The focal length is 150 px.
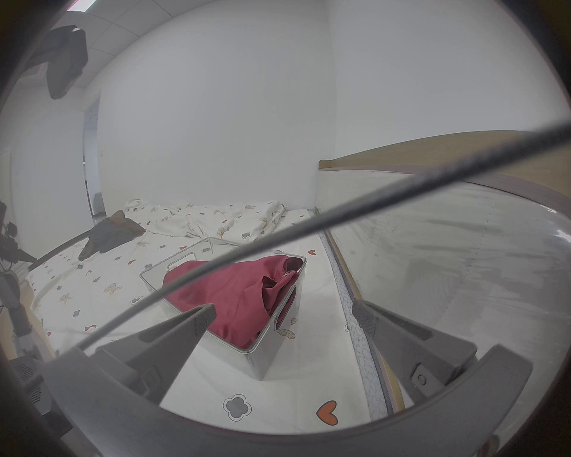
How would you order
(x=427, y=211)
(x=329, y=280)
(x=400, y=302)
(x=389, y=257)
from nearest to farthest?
(x=427, y=211) < (x=400, y=302) < (x=389, y=257) < (x=329, y=280)

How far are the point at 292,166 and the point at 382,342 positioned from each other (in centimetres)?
128.2

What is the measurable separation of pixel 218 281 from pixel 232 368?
17.4 cm

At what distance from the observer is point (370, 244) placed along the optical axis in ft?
1.073

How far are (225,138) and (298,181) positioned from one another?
71.5 cm

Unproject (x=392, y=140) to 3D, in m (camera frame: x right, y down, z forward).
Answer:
(0.352, -0.290, 0.398)

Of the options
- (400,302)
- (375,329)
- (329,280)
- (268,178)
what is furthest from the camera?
(268,178)

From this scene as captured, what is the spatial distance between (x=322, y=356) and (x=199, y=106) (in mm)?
1681

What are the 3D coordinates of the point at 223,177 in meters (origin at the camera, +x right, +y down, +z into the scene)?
(-0.527, -0.445, 1.229)

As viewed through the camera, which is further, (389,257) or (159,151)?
(159,151)

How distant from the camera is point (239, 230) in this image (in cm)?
73.4

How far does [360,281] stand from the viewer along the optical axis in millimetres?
355

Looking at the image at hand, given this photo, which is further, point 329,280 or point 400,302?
point 329,280

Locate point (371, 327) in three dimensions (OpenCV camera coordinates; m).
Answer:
(0.050, 0.056, 0.073)

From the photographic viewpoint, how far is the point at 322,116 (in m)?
1.060

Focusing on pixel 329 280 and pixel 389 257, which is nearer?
pixel 389 257

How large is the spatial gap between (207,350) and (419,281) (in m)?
0.400

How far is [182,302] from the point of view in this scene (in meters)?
0.214

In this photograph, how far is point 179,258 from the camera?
0.350 meters

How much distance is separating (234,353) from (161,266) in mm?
282

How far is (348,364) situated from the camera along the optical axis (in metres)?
0.225

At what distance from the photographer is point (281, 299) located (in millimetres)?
222

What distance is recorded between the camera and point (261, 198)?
1289 mm
